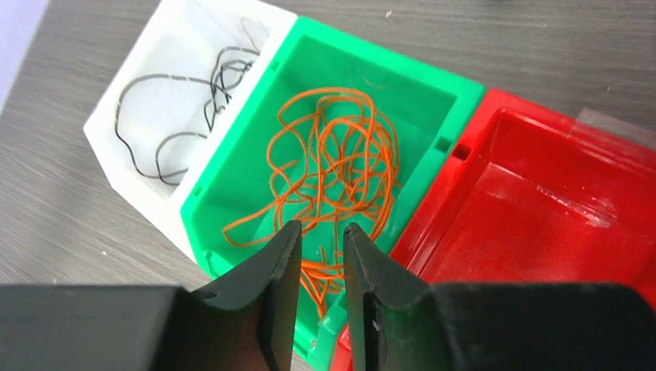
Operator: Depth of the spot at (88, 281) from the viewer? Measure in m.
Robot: 0.337 metres
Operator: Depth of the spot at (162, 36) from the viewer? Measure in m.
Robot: 0.269 metres
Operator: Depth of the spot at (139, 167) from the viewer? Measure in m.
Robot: 0.304 metres
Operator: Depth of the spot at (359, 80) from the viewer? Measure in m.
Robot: 0.222 metres
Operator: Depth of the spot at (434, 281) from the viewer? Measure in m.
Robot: 0.229 metres
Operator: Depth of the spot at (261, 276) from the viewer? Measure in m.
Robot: 0.087 metres
